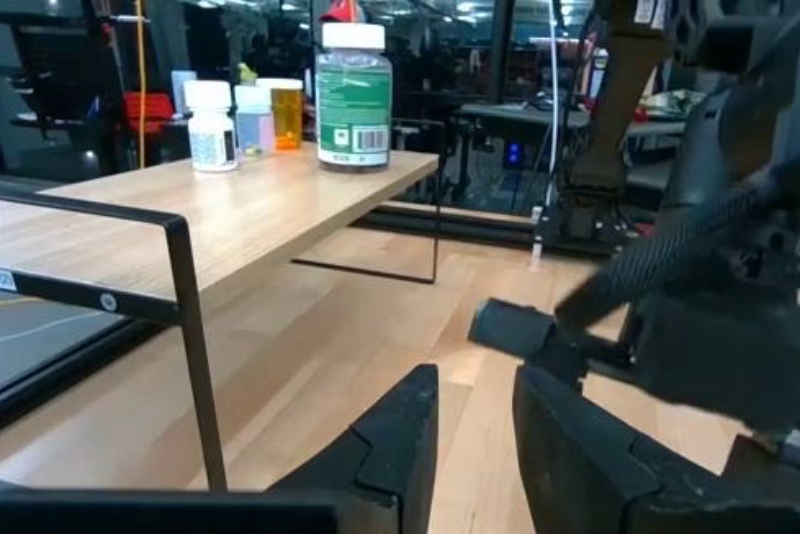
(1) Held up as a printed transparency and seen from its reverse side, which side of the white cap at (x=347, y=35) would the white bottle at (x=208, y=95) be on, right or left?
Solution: right
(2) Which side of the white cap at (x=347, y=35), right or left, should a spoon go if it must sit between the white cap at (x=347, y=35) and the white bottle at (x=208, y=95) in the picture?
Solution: left
